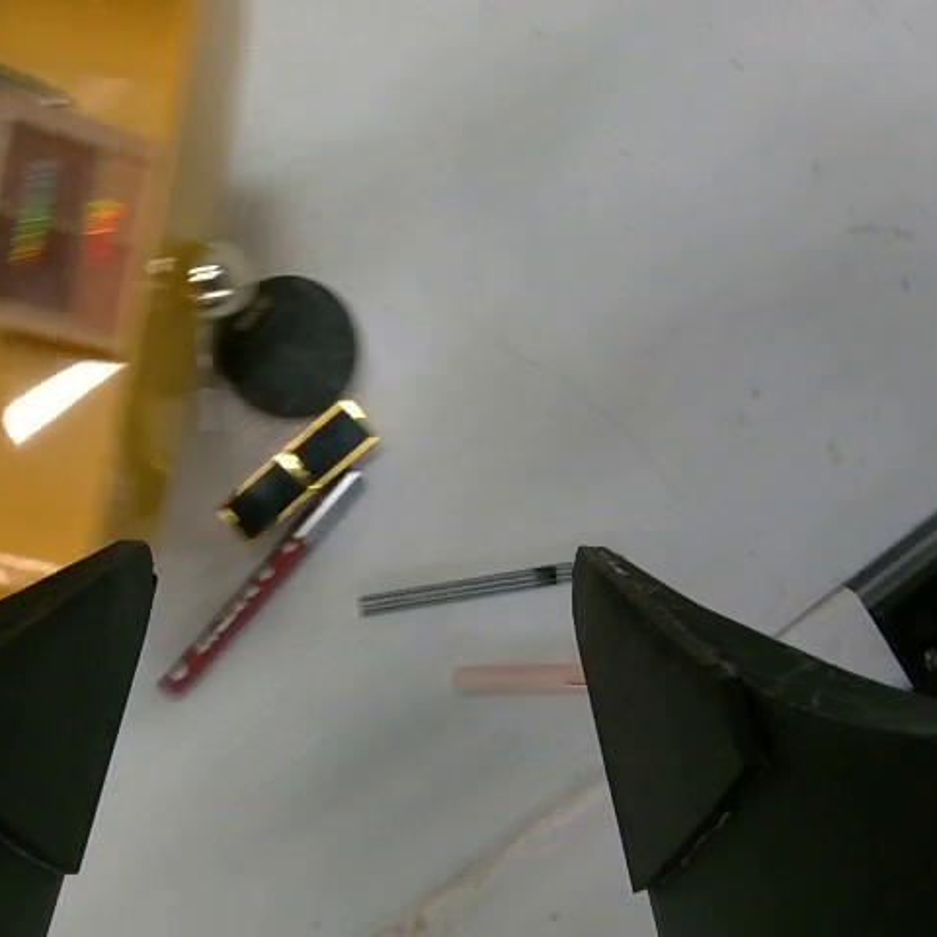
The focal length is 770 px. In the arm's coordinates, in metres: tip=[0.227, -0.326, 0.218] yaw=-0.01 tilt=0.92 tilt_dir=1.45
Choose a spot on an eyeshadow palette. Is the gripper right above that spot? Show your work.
Eyeshadow palette: pixel (38, 258)
Where the gripper would land: (317, 526)
Offset right in the picture ≈ -0.089 m
Offset up in the picture ≈ 0.085 m
Picture right, in the arm's axes = (cos(yaw), sin(yaw)) = (cos(-0.01), sin(-0.01)) = (1.000, -0.010)
Picture up, in the arm's axes = (-sin(yaw), cos(yaw)) = (0.010, 1.000)
Move = offset right * picture right + offset up * picture up = -0.089 * (1.000, -0.010) + 0.085 * (0.010, 1.000) = (-0.088, 0.086) m
Target = tip + move = (0.227, -0.326) + (-0.088, 0.086) = (0.139, -0.240) m
Distance to move = sqrt((-0.088)^2 + 0.086^2) = 0.123 m
Lined up (within 0.02 m)? 0.123 >= 0.02, so no
